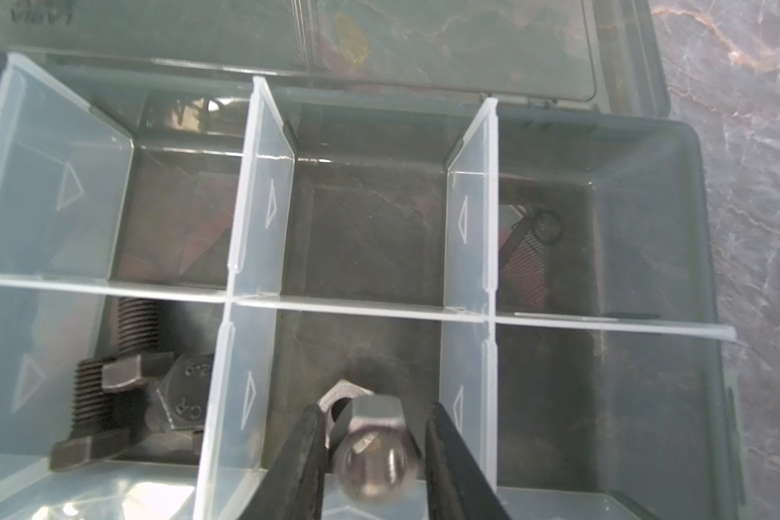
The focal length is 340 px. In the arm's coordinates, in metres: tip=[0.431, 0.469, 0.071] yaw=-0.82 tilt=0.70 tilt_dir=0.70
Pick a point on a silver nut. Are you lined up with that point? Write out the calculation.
Silver nut: pixel (375, 455)
Where the gripper would land if it went straight down: (371, 429)
Offset right in the picture ≈ 0.000 m
Offset up in the picture ≈ -0.003 m
Picture right, in the arm's axes = (cos(yaw), sin(yaw)) = (cos(-0.82), sin(-0.82)) = (0.682, -0.731)
Picture up, in the arm's axes = (-sin(yaw), cos(yaw)) = (0.731, 0.682)
Move = offset right × picture right + offset up × picture up = 0.000 × (0.682, -0.731) + (-0.003) × (0.731, 0.682) = (-0.002, -0.002) m
New position = tip + move = (0.431, 0.469) + (-0.002, -0.002) = (0.429, 0.467) m
Length of the move = √((-0.002)² + (-0.002)²) = 0.003 m
Lined up (within 0.02 m)? 0.003 < 0.02, so yes
